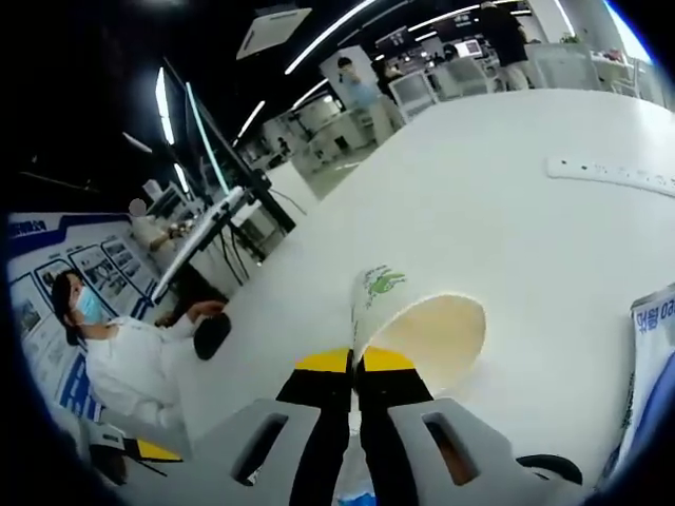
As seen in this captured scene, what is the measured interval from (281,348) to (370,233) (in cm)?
19.5

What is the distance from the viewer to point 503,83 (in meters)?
1.59

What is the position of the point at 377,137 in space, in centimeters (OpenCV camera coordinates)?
(41.4, -171.0, 322.8)

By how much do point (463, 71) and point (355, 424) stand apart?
9.320ft

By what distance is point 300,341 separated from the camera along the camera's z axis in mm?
232

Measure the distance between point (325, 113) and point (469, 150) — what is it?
15.907 feet

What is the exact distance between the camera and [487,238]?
0.20 metres

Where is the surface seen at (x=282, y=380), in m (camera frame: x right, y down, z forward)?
(-0.074, 0.144, 0.199)

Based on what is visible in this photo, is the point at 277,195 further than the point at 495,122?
Yes

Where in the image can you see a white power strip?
[612, 174]

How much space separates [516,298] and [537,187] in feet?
0.52

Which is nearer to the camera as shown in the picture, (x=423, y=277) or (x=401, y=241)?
(x=423, y=277)

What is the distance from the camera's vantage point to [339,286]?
26.7cm

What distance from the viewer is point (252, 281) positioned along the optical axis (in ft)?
1.35

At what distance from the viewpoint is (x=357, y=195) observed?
436mm

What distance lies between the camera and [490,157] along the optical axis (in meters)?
0.29

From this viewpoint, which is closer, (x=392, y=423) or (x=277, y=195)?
(x=392, y=423)

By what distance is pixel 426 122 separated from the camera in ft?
1.95
